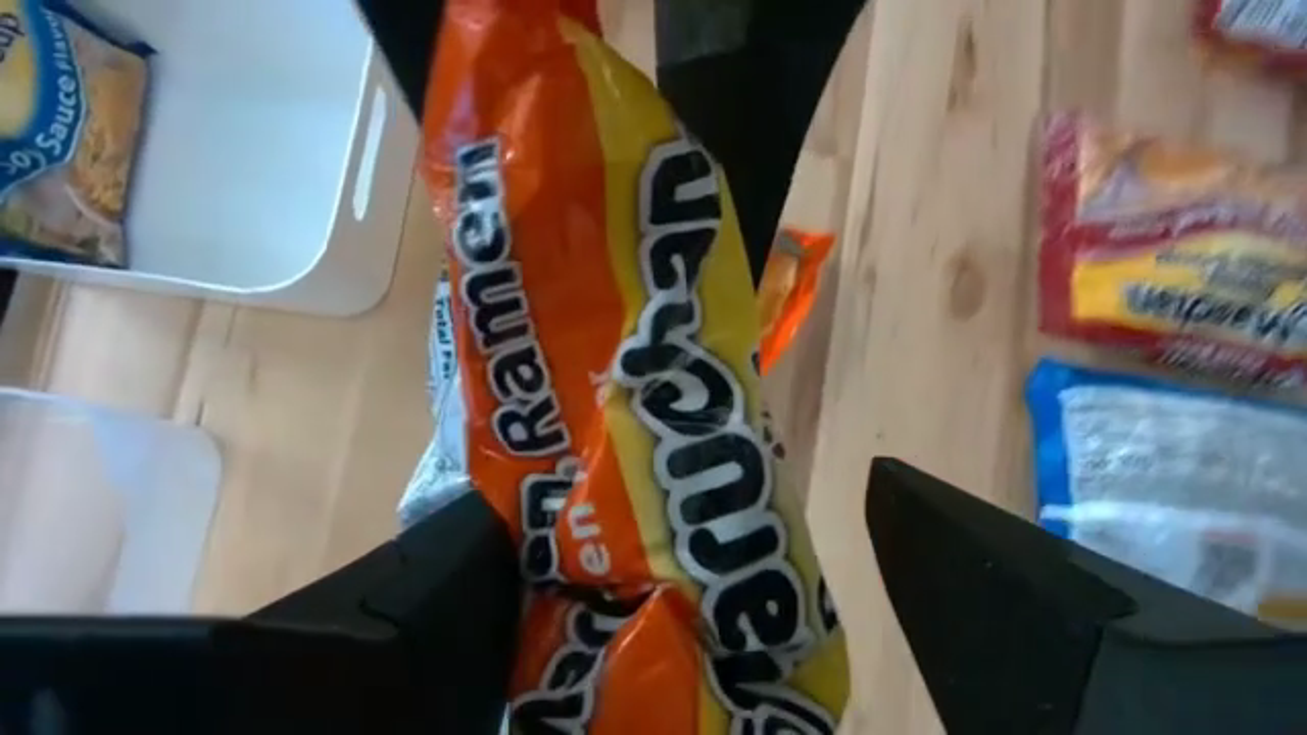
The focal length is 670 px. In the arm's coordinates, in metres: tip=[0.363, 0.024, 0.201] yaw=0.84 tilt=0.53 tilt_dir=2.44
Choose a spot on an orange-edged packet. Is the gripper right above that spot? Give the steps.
Orange-edged packet: pixel (683, 640)
Going straight down, the gripper lands at: (719, 488)
Error right in the image ~ -0.007 m
Error up in the image ~ -0.017 m
Image right, in the arm's axes = (cos(yaw), sin(yaw)) = (cos(0.84), sin(0.84)) = (0.667, 0.745)
Image up, in the arm's axes = (-sin(yaw), cos(yaw)) = (-0.745, 0.667)
Move = error right * image right + error up * image up = -0.007 * (0.667, 0.745) + (-0.017) * (-0.745, 0.667) = (0.008, -0.017) m
New position = tip + move = (0.363, 0.024) + (0.008, -0.017) = (0.371, 0.007) m
Distance to move = sqrt(0.008**2 + (-0.017)**2) = 0.019 m
Lined up (within 0.02 m)? 0.019 < 0.02, so yes
